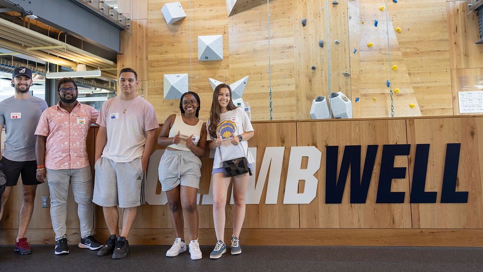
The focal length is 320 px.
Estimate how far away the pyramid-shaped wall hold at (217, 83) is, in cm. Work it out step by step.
Edge pixels: (212, 89), (222, 82)
Actual size: about 25.1 cm
Size in the image = sqrt((222 - 212)^2 + (89 - 82)^2) = 12 px
Distance from the camera = focal length * actual size / size in the image = 320 * 25.1 / 12 = 669.3 cm
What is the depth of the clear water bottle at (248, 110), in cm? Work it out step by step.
Edge pixels: (248, 102), (249, 119)
Actual size: about 27.4 cm
Size in the image = sqrt((249 - 248)^2 + (119 - 102)^2) = 17 px
Distance from the camera = focal length * actual size / size in the image = 320 * 27.4 / 17 = 515.8 cm
